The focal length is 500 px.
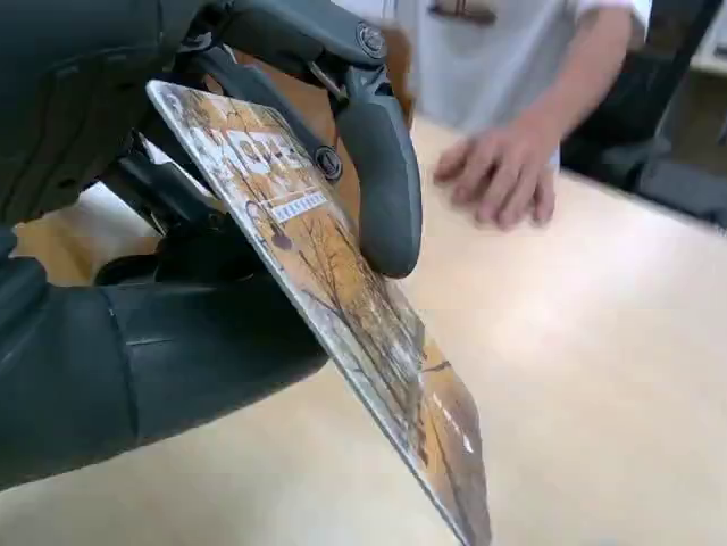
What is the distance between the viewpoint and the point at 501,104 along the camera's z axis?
31.91 inches

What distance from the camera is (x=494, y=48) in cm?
77.8

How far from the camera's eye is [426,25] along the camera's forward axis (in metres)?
0.814

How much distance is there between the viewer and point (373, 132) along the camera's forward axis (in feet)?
0.447

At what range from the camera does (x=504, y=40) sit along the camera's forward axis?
2.509 ft

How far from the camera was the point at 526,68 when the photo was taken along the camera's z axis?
2.546ft

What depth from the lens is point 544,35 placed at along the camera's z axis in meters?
0.746

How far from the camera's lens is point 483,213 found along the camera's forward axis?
42.4cm
